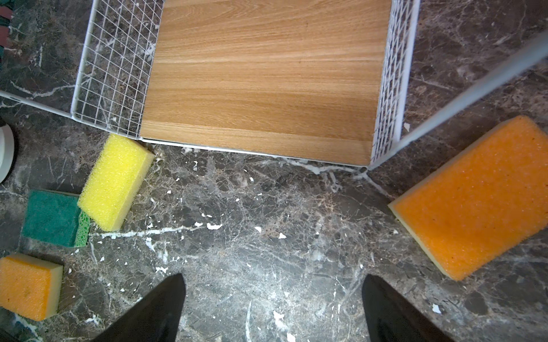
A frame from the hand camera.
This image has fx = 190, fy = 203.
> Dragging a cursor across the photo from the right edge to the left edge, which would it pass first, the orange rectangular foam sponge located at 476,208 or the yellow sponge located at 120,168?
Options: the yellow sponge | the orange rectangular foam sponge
the orange rectangular foam sponge
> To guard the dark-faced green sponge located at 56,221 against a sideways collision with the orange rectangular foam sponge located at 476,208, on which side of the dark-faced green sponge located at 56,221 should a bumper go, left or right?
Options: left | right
right
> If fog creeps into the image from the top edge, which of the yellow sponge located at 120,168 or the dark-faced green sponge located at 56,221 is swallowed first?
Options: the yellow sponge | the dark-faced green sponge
the yellow sponge
